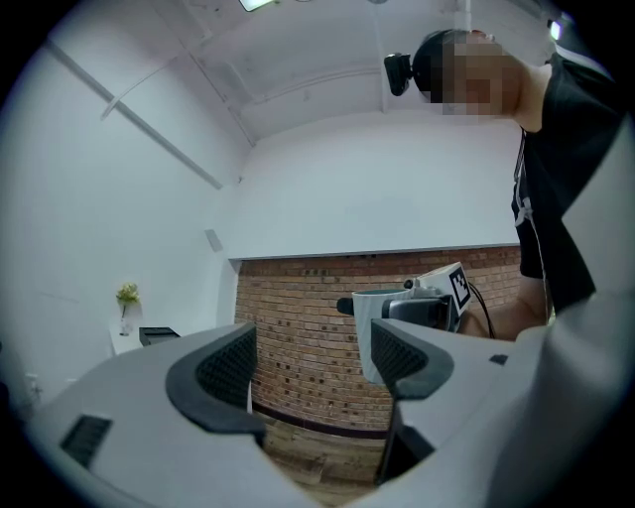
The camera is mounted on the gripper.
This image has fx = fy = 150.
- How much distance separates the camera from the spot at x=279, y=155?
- 147.4 cm.
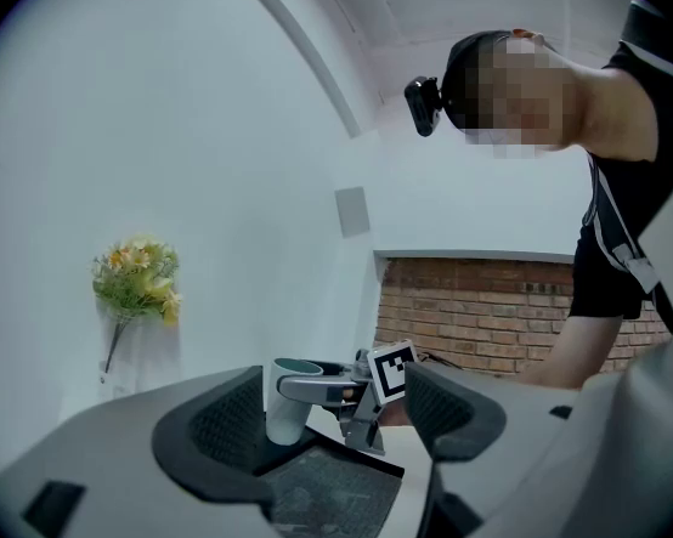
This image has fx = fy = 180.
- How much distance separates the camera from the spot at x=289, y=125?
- 58.1 cm.
